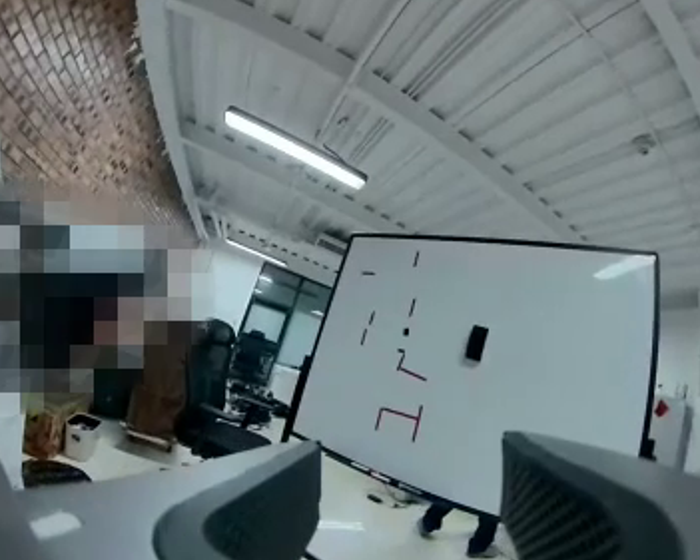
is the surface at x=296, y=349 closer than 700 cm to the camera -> yes
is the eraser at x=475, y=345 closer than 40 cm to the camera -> no
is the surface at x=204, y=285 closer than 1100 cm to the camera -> yes
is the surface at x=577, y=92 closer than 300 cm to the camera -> yes
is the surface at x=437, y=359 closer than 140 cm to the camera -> yes
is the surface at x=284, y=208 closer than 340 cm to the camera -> no
